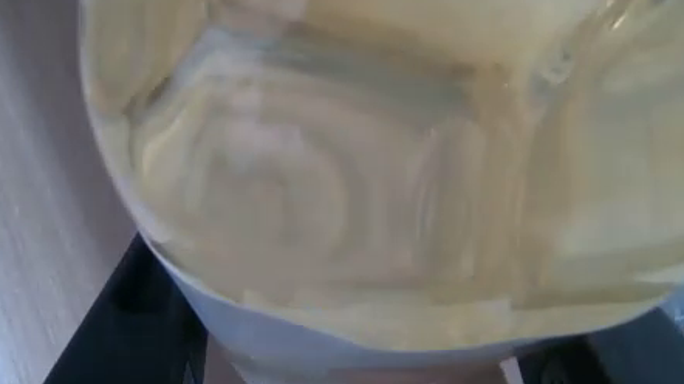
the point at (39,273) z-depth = 0.333 meters
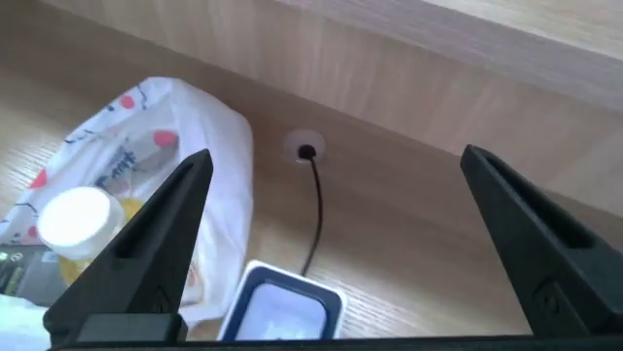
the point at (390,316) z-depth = 0.320 meters
